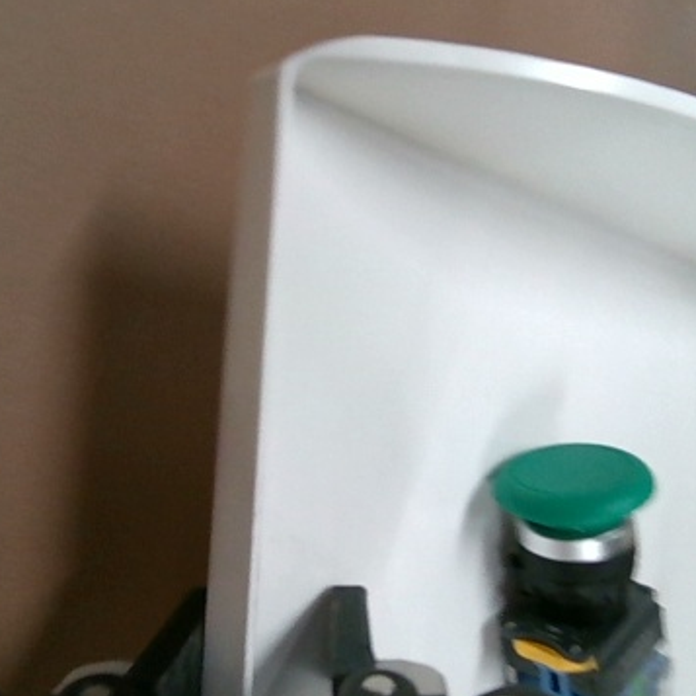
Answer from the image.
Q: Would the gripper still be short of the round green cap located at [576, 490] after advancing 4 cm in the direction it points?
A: No.
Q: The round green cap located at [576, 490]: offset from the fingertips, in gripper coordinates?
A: Right 2.9 in, up 1.0 in and forward 0.9 in.
